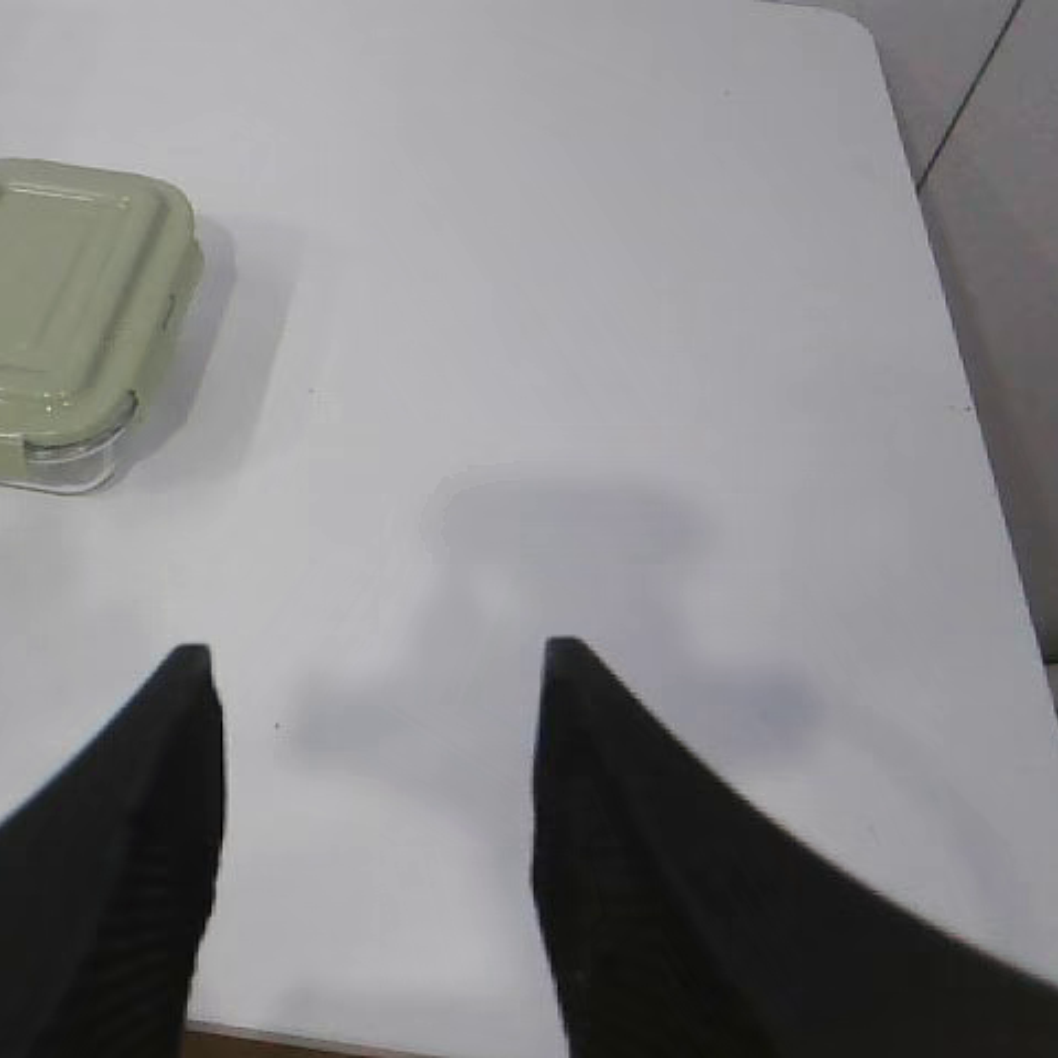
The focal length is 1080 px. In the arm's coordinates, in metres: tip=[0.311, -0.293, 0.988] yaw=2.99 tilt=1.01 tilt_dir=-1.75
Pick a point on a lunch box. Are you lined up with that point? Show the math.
Lunch box: pixel (23, 316)
Going straight down, the gripper lands at: (327, 1014)
Offset right in the image: about -0.112 m
Offset up in the image: about 0.222 m
Image right, in the arm's axes = (cos(yaw), sin(yaw)) = (cos(2.99), sin(2.99)) = (-0.989, 0.151)
Image up, in the arm's axes = (-sin(yaw), cos(yaw)) = (-0.151, -0.989)
Move = offset right * image right + offset up * image up = -0.112 * (-0.989, 0.151) + 0.222 * (-0.151, -0.989) = (0.077, -0.236) m
Target = tip + move = (0.311, -0.293) + (0.077, -0.236) = (0.388, -0.529) m
Distance to move = sqrt(0.077^2 + (-0.236)^2) = 0.248 m
Lined up (within 0.02 m)? 0.248 >= 0.02, so no
